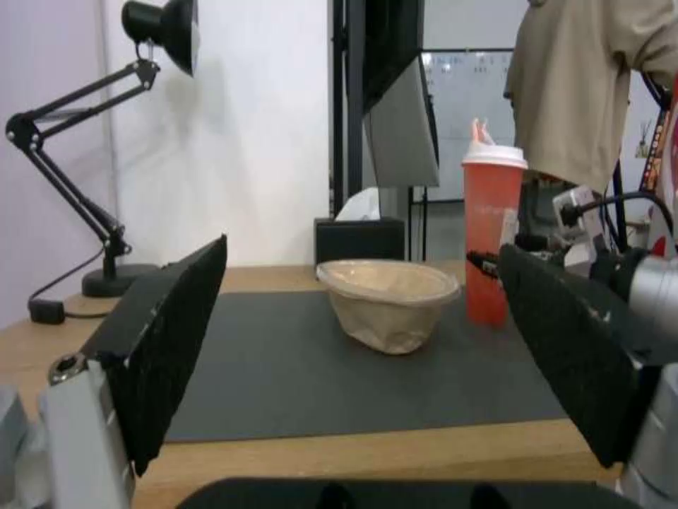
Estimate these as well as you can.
Query: Measure the straight-line distance from point (215,393) to point (73,262). [meters] Answer in a sentence.
Result: From point (215,393) to point (73,262) it is 0.701 metres.
Query: Figure out whether point (390,258) or point (563,183) is nearer the camera. Answer in a sentence.
Result: Of the two, point (563,183) and point (390,258), the one nearest the camera is point (390,258).
Query: For this image, is the camera closer to point (323,206) or not, when compared with point (215,393)?
Result: No
Query: Please tell me whether point (419,411) or point (73,262) is farther from the camera. Answer in a sentence.
Result: Of point (419,411) and point (73,262), the more remote from the camera is point (73,262).
Query: Report the point-to-point distance between point (419,411) and point (563,183). [meters] Answer in a sentence.
Result: The distance of point (419,411) from point (563,183) is about 1.244 metres.
Query: Point (20,57) is how far from the camera? [meters] Answer in a sentence.
Result: Along the camera's viewing axis, point (20,57) is 0.775 metres out.
